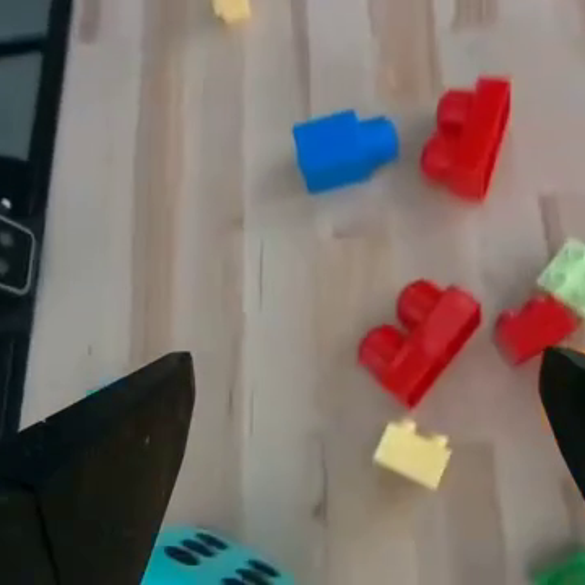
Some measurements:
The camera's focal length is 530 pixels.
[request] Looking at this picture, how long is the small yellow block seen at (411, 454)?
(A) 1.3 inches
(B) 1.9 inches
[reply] A
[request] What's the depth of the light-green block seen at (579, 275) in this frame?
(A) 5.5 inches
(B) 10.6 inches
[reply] B
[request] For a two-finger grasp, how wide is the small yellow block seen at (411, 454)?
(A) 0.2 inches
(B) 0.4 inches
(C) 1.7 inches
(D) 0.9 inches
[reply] D
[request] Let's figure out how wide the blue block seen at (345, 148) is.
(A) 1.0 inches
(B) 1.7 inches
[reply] B
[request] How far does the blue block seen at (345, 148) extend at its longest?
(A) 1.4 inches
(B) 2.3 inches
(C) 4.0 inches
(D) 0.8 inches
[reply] B
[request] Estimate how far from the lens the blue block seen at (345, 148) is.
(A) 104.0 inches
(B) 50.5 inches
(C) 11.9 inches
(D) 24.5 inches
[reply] C
